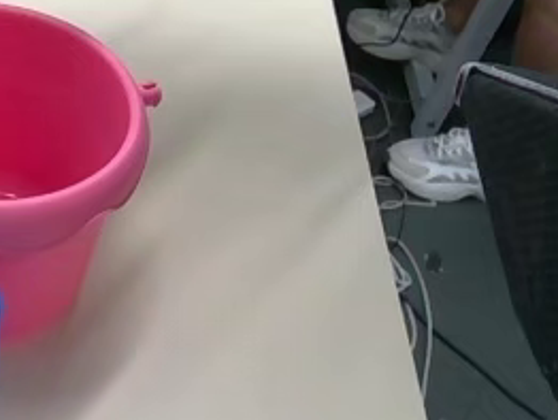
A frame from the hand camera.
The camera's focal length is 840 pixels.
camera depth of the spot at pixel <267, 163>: 0.45 m
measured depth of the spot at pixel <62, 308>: 0.32 m
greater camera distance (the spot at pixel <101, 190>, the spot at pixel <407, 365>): the spot at pixel <407, 365>
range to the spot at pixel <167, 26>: 0.51 m
